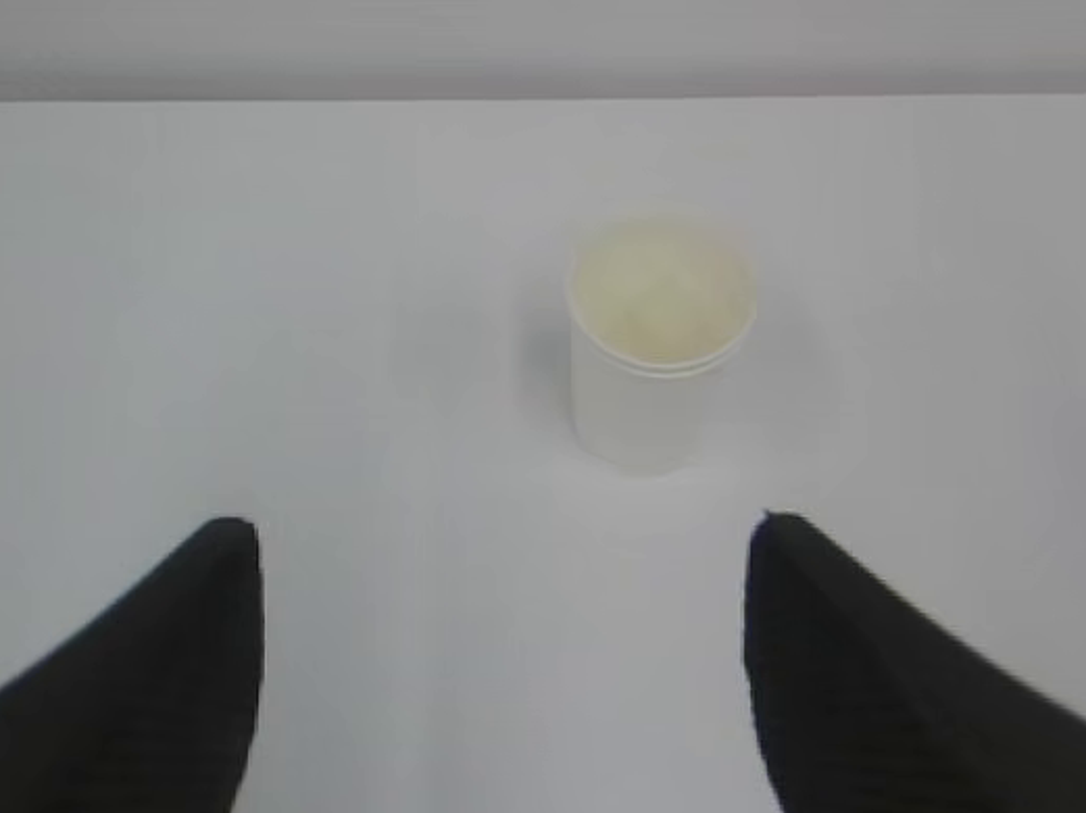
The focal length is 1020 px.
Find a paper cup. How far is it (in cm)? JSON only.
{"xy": [659, 284], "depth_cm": 36.3}
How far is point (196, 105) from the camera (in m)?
0.552
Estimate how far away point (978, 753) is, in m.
0.073
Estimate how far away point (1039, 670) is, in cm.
34.3
